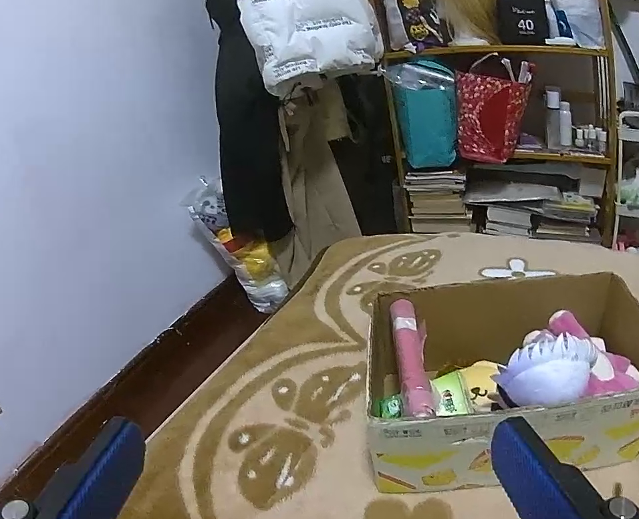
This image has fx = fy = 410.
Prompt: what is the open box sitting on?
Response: a bed with a tan and brown patterned blanket

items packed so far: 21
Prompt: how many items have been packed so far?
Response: 21 items

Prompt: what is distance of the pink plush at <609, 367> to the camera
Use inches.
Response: 10.2 inches.

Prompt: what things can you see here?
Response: an open cardboard box with plush toys and a pink roll, a patterned blanket, hanging clothes, plastic bags, and a shelf with bags, bottles and stacks of books or papers.

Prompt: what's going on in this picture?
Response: a gripper is over a bed with an open box of toys and other bits on it, with hanging clothes and a packed shelf behind.

